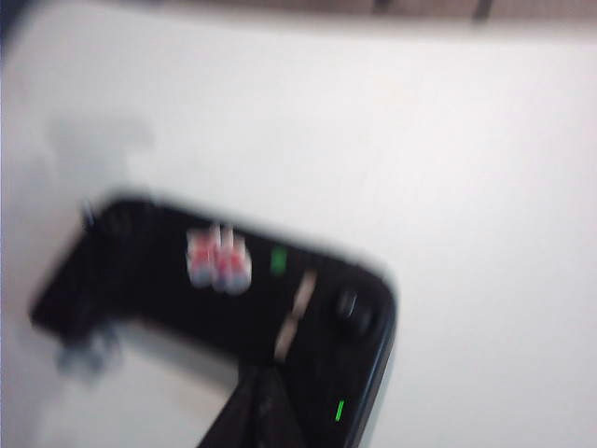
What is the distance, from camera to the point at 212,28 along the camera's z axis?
371 millimetres

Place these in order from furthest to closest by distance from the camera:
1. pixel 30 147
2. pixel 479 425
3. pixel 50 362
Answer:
1. pixel 30 147
2. pixel 50 362
3. pixel 479 425

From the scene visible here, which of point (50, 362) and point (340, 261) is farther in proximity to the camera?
point (50, 362)

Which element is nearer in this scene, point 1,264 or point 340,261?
point 340,261

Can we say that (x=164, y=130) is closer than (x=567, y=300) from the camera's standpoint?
No

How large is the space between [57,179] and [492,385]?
356 mm

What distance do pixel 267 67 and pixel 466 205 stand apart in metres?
0.189

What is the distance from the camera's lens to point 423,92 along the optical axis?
293 millimetres

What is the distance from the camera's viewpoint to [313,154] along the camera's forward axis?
11.80 inches

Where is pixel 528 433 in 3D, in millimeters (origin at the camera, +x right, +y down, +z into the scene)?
(111, 104, 210)

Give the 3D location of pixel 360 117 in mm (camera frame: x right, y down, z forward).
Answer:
(40, -75, 300)

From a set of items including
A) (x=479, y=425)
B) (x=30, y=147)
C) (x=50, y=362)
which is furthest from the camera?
(x=30, y=147)

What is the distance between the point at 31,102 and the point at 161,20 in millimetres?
148

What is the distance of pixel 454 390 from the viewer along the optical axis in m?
0.225

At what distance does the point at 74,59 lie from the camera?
0.409 metres

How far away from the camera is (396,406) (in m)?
0.231

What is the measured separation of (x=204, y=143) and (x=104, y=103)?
11.8 centimetres

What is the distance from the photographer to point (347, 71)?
31.7 centimetres

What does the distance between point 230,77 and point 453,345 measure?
259 millimetres

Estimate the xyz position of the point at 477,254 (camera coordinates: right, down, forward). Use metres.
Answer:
(0.100, 0.018, 0.246)

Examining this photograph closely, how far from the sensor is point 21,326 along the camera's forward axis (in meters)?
0.318

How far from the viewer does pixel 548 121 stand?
0.261 m

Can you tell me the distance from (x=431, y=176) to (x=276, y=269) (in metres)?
0.115
